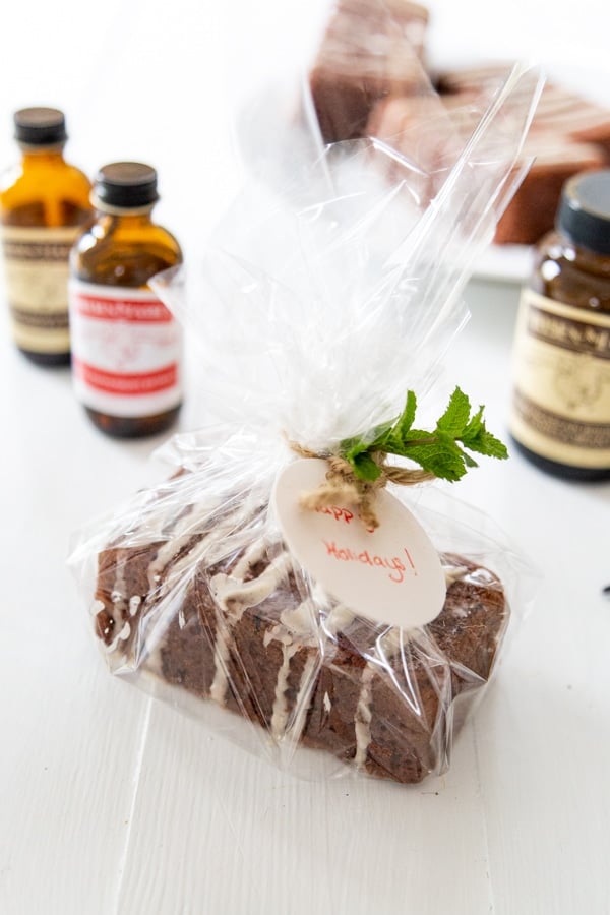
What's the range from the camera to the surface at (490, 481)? 0.654 m.
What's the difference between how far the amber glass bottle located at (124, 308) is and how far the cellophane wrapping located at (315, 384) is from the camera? 0.110 m.
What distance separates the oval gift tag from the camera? 0.493 m.
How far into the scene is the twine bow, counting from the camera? 0.501 m.
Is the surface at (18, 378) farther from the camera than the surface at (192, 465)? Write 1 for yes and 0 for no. 1
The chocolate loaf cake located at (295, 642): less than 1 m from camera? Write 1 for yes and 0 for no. 1
